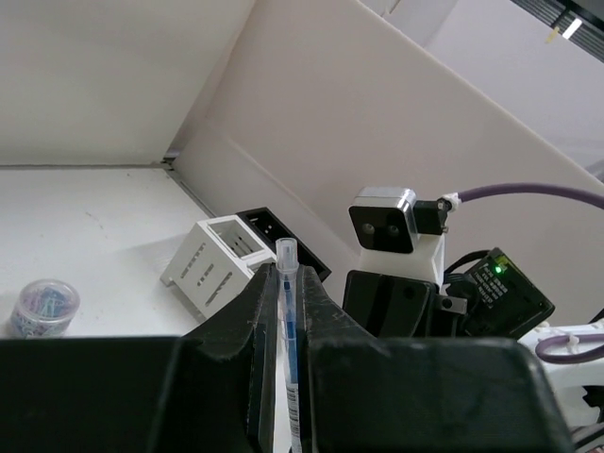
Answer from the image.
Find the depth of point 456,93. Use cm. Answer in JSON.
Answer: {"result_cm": 66.7}
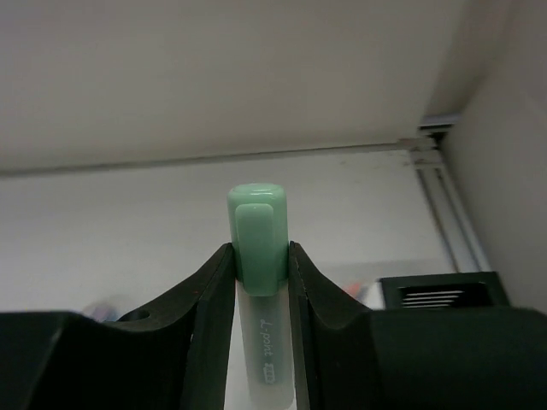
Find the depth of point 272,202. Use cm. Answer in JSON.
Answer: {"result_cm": 12.3}
